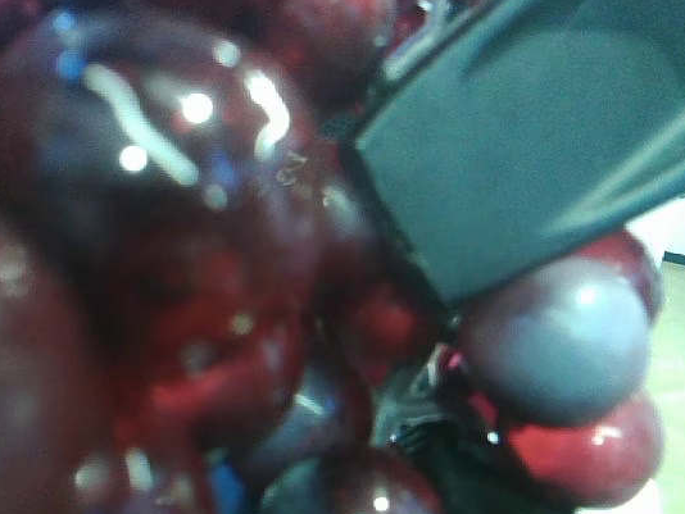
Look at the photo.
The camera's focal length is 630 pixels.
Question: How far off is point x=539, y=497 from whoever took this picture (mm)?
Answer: 76 millimeters, roughly.

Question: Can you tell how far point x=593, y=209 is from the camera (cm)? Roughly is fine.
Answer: Looks like 8 centimeters.

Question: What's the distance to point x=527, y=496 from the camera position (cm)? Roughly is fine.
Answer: The camera is 8 centimeters from point x=527, y=496.

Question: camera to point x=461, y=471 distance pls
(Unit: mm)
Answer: That's 82 millimeters.

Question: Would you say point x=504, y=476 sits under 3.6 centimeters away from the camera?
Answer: No.

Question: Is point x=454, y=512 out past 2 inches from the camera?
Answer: Yes.

